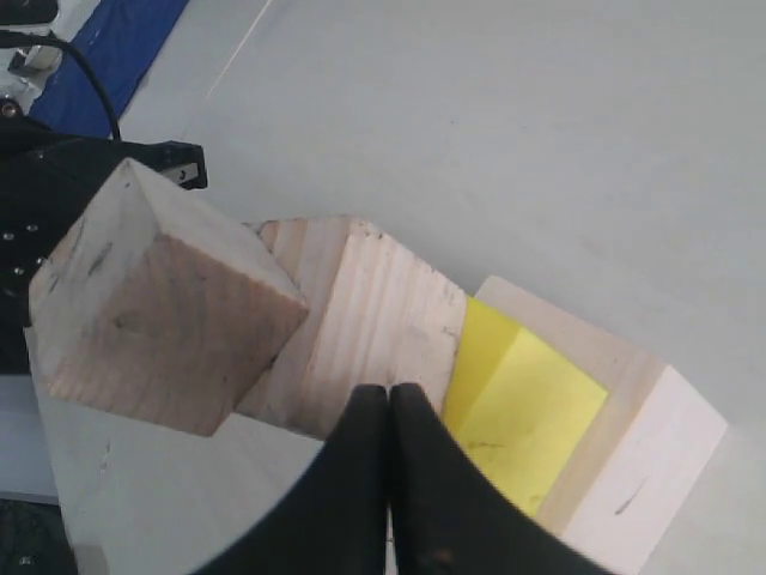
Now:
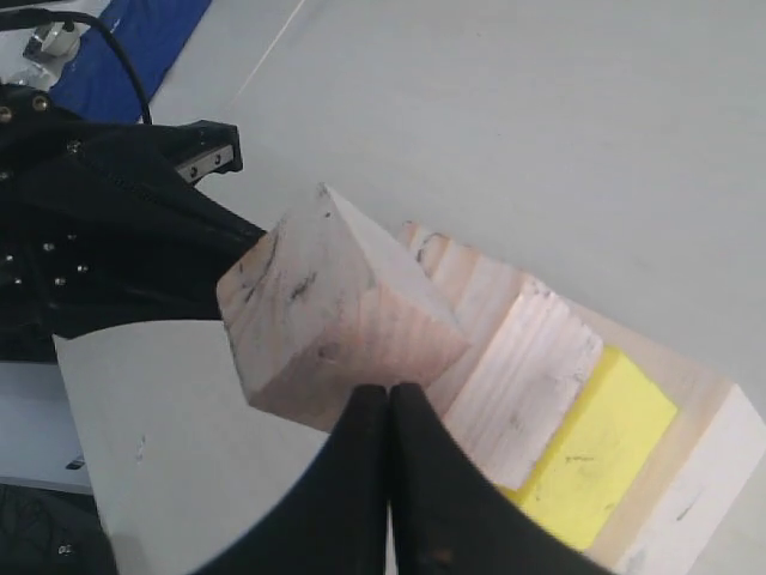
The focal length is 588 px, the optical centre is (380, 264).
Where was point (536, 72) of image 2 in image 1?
[493, 56]
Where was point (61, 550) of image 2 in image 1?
[22, 561]
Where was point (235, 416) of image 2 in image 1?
hidden
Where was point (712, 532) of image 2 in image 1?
[665, 527]
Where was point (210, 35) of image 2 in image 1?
[183, 38]
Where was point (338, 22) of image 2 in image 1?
[304, 17]
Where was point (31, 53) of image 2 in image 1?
[16, 68]
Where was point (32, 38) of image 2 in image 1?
[17, 53]
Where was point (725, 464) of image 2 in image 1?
[669, 451]
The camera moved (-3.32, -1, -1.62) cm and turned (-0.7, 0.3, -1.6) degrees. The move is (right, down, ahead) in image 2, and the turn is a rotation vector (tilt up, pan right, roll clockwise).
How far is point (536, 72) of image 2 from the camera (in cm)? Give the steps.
Same point in image 1: (493, 56)
Lens distortion: small
Without the rotation = (493, 56) rotated by (0.7, -0.3, 1.6) degrees = (496, 51)
Shift in x = 496 - 536 = -40 px
Pixels from centre = 496 - 380 = 116 px
Depth = (focal length * move right - pixels from centre * move ahead) / shift = (588 * (-3.32) - 116 * (-1.62)) / (-40) = (-1952.16 - (-187.92)) / (-40) = -1764.24 / (-40) = 44.1 cm
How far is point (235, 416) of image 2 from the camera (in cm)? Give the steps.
Same point in image 1: hidden, so can't triangulate
Depth by eye ≈ 49.2 cm
